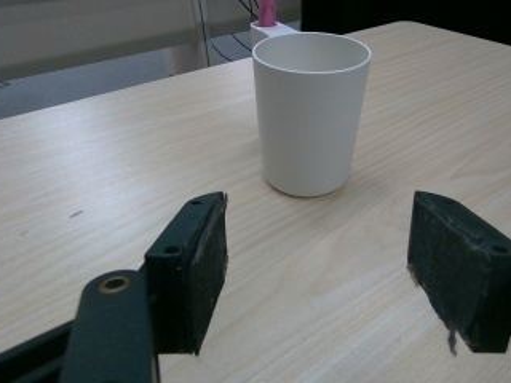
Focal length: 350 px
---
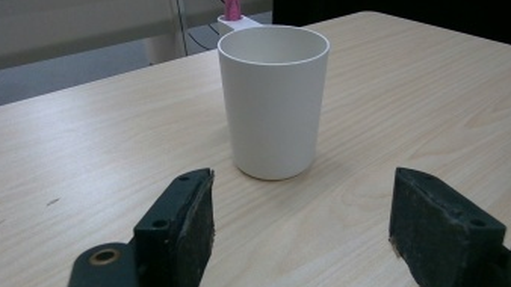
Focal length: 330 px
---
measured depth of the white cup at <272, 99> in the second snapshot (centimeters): 21
